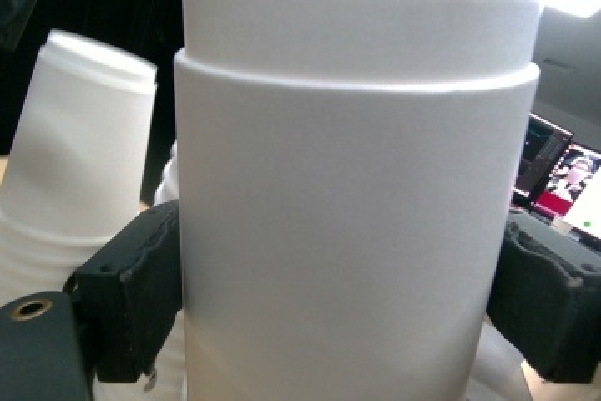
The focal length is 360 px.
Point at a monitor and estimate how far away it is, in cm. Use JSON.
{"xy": [548, 137], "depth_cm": 165.2}
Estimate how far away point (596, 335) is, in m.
0.065
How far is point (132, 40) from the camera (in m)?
1.270
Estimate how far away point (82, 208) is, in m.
0.215
